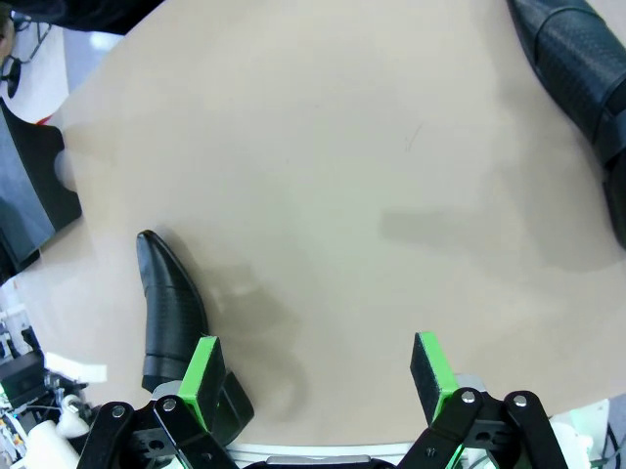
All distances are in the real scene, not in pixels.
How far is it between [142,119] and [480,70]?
1.246 ft

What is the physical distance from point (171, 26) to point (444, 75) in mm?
315

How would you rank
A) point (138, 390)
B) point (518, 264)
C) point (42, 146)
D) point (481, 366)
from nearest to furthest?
point (518, 264), point (481, 366), point (42, 146), point (138, 390)

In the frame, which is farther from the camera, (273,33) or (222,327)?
(222,327)

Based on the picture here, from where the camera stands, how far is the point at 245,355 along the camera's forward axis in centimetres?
40.7

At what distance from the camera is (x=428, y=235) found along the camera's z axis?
29.9 cm

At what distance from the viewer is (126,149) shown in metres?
0.409

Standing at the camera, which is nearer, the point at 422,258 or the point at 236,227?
the point at 422,258

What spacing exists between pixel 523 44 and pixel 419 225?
7.28 inches

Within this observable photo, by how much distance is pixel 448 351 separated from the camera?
12.36 inches

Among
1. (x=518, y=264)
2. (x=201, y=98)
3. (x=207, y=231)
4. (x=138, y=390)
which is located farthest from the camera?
(x=138, y=390)

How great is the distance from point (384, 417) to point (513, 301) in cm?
18.9

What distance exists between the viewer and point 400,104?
0.924 ft

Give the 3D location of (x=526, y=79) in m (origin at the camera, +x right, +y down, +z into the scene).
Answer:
(0.178, -0.136, 0.235)

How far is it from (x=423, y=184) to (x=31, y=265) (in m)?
0.782

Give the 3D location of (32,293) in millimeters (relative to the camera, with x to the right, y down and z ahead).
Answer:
(-650, 119, 633)

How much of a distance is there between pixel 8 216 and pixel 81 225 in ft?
0.568

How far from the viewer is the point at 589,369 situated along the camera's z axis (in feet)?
0.854

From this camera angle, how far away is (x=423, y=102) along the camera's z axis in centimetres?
27.4

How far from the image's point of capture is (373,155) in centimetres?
30.1

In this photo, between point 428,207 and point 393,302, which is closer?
point 428,207

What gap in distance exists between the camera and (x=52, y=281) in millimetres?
571

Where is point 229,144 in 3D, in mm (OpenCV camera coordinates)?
(-86, -102, 351)
